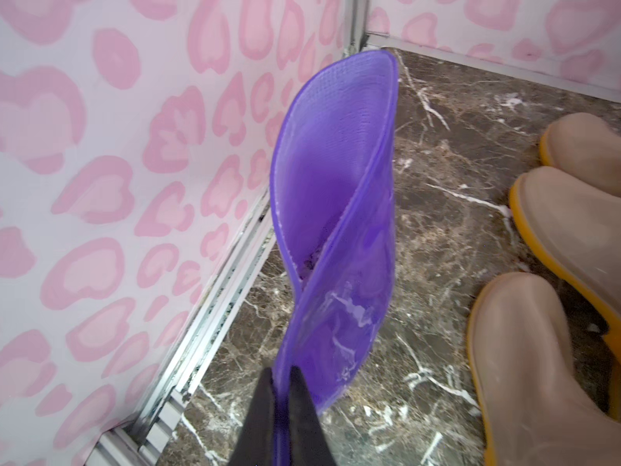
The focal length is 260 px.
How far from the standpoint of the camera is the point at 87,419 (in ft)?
0.935

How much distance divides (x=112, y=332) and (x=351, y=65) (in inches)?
13.08

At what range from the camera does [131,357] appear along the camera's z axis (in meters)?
0.314

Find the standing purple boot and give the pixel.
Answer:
(340,193)

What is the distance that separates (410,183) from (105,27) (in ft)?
1.210

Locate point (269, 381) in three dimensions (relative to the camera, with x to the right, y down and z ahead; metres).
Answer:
(-0.014, 0.045, 0.083)

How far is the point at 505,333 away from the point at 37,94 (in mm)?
438

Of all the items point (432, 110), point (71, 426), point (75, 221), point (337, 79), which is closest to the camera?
point (337, 79)

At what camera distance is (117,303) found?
25.7 cm

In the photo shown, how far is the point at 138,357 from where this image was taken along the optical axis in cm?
32.7

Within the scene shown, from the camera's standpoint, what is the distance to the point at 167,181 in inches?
10.05

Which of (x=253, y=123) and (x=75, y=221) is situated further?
(x=253, y=123)

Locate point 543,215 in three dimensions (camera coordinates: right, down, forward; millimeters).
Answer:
(256, -18, 324)

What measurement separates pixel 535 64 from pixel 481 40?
85 millimetres

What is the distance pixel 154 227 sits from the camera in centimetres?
26.3

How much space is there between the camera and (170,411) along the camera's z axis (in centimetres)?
33.9

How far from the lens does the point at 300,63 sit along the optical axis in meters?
0.397

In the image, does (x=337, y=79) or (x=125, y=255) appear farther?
(x=125, y=255)
